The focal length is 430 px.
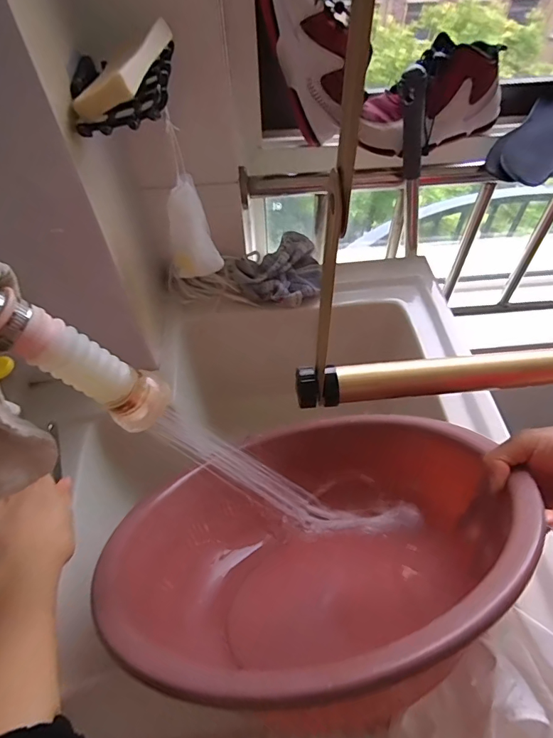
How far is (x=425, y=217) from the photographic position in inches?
68.51

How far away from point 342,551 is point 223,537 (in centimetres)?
13.5

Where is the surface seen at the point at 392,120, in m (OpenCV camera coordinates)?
(0.170, -0.366, 0.631)

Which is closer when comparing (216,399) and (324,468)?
(324,468)

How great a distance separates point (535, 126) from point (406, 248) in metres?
0.277

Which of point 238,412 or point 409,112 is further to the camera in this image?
point 238,412

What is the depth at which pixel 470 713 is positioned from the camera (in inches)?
11.65

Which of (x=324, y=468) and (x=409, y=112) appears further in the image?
(x=409, y=112)

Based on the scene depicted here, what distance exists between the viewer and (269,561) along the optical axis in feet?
1.559

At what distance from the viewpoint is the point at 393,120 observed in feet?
2.067

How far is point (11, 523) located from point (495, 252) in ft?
4.047

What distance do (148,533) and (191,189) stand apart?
0.347 meters

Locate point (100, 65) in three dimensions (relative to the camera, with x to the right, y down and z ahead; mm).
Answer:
(-183, -316, 444)

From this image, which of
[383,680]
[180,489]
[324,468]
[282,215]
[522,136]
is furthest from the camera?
[282,215]

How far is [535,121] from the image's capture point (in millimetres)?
698

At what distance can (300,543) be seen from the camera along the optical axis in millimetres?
491

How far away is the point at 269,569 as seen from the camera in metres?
0.462

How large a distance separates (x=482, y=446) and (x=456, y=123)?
530 mm

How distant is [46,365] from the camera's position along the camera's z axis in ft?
0.758

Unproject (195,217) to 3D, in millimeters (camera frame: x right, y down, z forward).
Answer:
(-88, -164, 466)

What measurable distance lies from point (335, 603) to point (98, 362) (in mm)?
304

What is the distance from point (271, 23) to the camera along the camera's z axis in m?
0.524

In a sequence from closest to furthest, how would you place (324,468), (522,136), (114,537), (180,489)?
(114,537) < (180,489) < (324,468) < (522,136)
